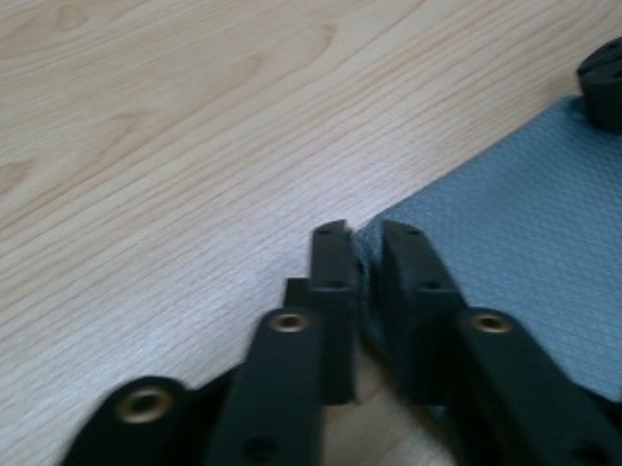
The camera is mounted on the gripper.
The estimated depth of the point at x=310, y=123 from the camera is 0.141 m.
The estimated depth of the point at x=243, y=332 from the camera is 0.106 m.
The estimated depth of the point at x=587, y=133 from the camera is 0.129 m.
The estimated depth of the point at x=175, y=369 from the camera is 0.101 m.
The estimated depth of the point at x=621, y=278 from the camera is 0.098 m.
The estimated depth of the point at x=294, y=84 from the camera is 0.149 m.
